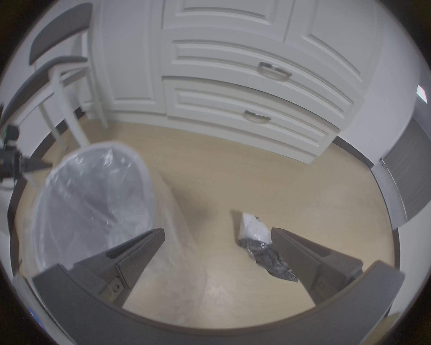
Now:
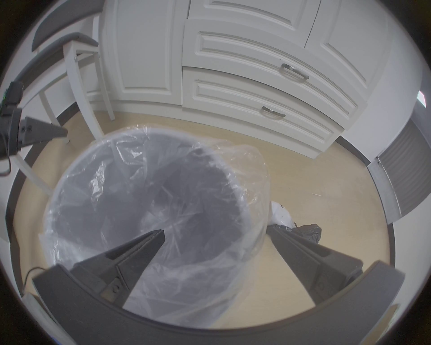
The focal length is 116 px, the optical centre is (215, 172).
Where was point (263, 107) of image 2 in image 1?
[246, 111]
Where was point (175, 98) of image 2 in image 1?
[160, 107]
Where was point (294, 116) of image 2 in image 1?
[281, 119]
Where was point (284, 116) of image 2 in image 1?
[270, 119]
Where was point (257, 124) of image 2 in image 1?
[242, 129]
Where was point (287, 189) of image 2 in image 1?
[274, 198]
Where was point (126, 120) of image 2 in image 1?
[117, 129]
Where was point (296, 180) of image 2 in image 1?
[285, 187]
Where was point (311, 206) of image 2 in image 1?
[302, 216]
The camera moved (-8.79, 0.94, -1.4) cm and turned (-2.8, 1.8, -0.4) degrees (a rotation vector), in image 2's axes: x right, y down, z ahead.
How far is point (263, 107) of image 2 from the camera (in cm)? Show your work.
Same point in image 1: (246, 111)
Lens distortion: too large to triangulate
Estimated depth ≈ 41.7 cm
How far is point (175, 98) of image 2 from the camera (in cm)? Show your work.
Same point in image 1: (160, 107)
Lens distortion: too large to triangulate
Estimated depth ≈ 45.7 cm
